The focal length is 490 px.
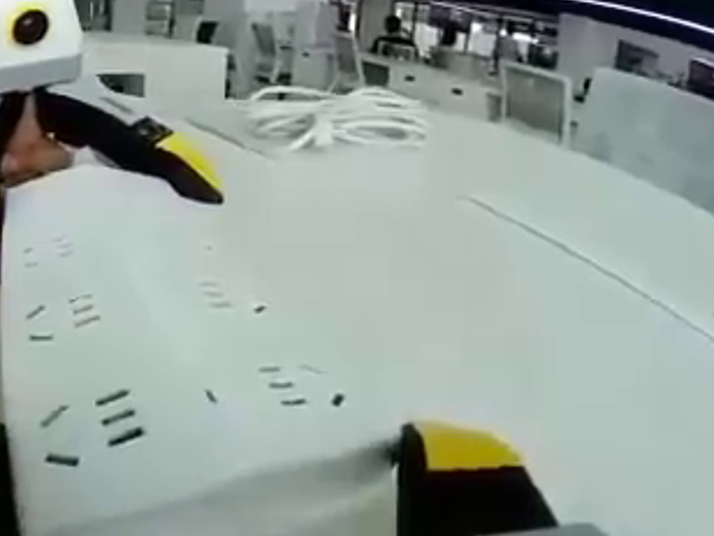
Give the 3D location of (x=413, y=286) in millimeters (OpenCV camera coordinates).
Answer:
(30, 10, 253)

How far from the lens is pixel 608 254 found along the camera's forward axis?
363 mm

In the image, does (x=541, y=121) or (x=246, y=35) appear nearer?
(x=541, y=121)

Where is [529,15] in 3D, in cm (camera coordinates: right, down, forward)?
(215.4, -268.9, 479.6)

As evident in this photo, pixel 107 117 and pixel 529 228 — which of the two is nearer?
pixel 107 117

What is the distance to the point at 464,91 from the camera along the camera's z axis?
2603mm

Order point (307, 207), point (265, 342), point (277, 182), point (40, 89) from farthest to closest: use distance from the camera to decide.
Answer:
point (277, 182) > point (307, 207) > point (40, 89) > point (265, 342)

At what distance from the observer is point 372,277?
252 millimetres

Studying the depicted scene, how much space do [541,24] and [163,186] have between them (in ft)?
18.76

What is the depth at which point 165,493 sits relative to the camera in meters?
0.08

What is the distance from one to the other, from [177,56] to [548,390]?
211.4 centimetres

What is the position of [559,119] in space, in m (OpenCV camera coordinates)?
(1.033, -0.668, 2.177)

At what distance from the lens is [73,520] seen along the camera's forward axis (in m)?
0.07

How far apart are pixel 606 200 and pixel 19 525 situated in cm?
61.0

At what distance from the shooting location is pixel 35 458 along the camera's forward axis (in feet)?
0.27

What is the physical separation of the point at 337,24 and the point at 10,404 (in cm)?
416.0

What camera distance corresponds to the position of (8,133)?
0.23 meters

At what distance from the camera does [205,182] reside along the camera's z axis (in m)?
0.25

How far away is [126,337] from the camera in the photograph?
0.12m

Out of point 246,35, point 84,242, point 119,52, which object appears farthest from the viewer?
point 246,35

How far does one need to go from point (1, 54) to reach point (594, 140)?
116.9 centimetres

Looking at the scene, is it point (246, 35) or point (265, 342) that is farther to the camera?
point (246, 35)
